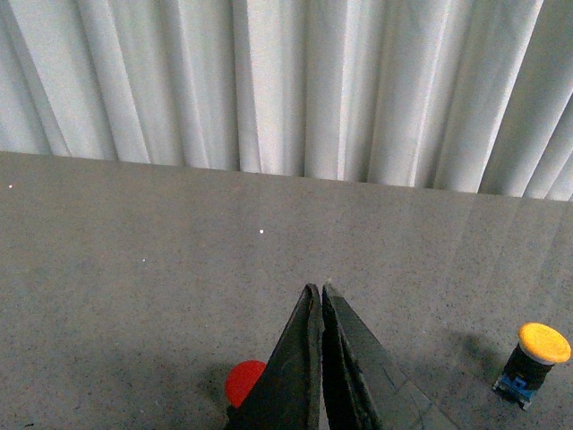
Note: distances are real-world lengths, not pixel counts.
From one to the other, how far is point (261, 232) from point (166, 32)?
1.238ft

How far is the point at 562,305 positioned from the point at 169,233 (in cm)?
54.1

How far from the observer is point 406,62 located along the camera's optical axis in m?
0.587

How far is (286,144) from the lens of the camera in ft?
2.323

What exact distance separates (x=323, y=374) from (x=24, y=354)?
40.8cm

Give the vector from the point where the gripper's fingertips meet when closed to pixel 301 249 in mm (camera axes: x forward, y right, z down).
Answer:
(420, 13, 21)

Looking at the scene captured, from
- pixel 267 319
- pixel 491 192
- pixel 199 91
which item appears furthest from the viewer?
pixel 491 192

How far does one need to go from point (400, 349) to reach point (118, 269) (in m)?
0.370

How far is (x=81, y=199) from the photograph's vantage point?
64.8 centimetres

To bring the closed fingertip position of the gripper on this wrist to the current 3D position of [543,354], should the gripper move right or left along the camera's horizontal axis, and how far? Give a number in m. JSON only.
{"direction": "right", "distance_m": 0.203}

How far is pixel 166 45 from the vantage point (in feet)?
2.024

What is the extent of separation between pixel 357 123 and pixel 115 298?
0.506m

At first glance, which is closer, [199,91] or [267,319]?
[267,319]

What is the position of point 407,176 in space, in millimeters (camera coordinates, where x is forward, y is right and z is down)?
(704, 240, -85)

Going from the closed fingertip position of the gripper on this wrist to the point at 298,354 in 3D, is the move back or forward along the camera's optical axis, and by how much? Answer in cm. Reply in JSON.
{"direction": "back", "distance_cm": 3.1}

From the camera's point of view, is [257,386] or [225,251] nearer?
[257,386]

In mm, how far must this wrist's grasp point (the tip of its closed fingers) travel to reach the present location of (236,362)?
290

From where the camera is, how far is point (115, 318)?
407mm

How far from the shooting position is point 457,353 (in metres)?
0.371

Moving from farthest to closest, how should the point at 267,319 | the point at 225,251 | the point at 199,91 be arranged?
the point at 199,91, the point at 225,251, the point at 267,319

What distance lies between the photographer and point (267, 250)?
0.519 meters

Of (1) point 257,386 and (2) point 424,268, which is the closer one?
(1) point 257,386

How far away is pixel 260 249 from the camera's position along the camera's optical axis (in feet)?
1.710

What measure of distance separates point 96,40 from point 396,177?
23.46 inches

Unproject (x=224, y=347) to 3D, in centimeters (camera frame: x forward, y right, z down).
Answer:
(37.3, -6.5, 13.3)

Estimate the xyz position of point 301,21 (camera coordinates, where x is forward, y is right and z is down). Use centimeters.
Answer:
(58.4, 2.5, -32.6)

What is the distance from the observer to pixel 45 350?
36.9 cm
